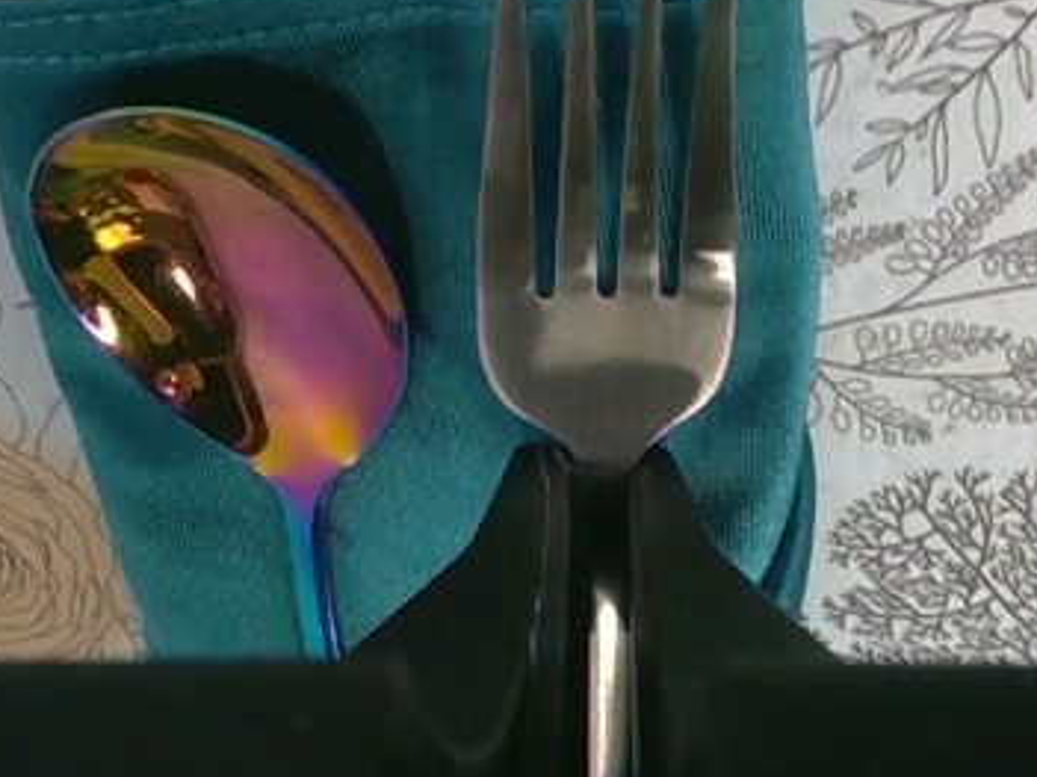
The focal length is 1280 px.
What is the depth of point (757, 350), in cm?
14.3
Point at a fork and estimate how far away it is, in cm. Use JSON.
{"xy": [598, 358], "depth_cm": 13.1}
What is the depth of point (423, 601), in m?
0.094
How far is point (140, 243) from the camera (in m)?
0.131
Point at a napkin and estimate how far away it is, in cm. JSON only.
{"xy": [311, 33], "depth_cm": 13.0}
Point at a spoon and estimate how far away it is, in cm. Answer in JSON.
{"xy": [217, 258], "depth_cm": 13.3}
